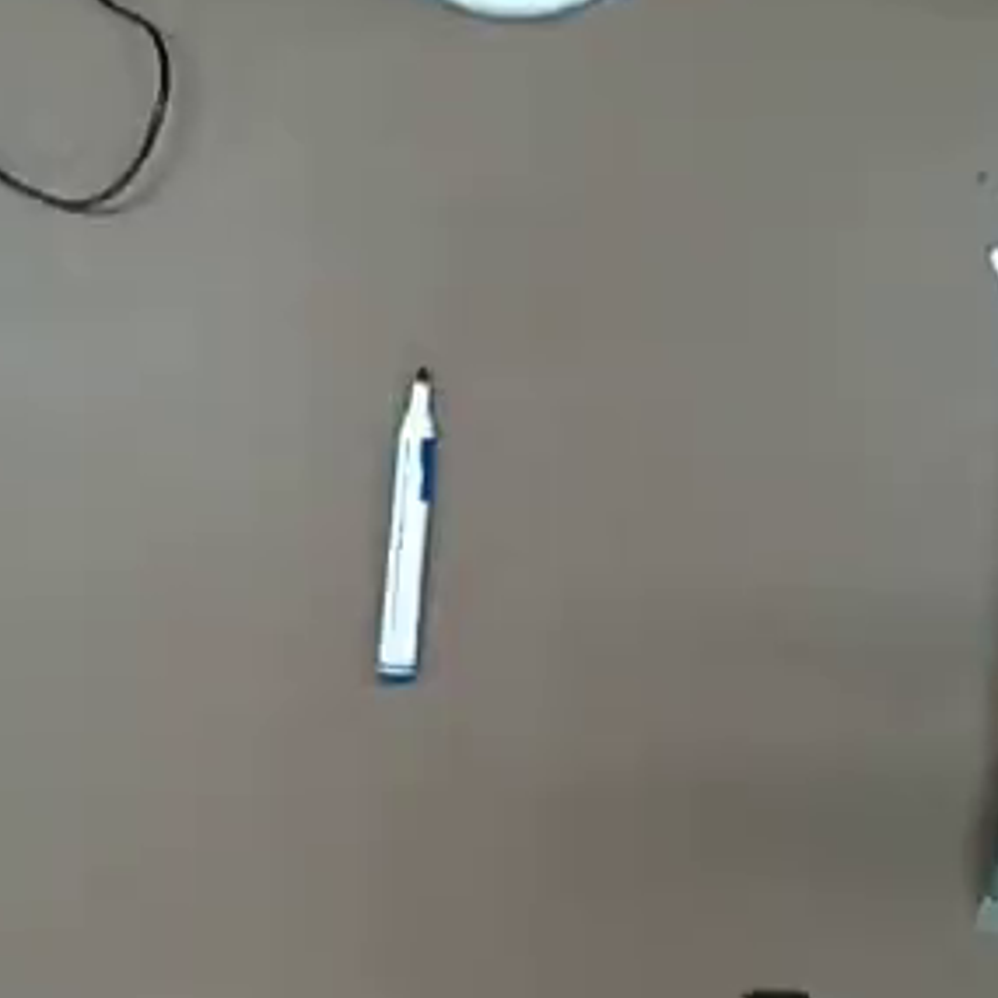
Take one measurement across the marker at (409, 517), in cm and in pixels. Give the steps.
Physical span ≈ 13.6 cm
Edges: (395, 681), (422, 371)
Span in the image = √((422 − 395)² + (681 − 371)²) = 311 px
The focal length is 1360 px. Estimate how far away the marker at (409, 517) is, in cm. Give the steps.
Depth = focal length × physical span ÷ span in the image = 1360 × 13.6 ÷ 311 = 59.5 cm
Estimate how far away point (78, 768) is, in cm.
61.2
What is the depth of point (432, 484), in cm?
59.7
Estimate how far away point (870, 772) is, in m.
0.602
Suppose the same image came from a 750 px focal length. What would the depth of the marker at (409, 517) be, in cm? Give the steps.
Depth = focal length × physical span ÷ span in the image = 750 × 13.6 ÷ 311 = 32.8 cm
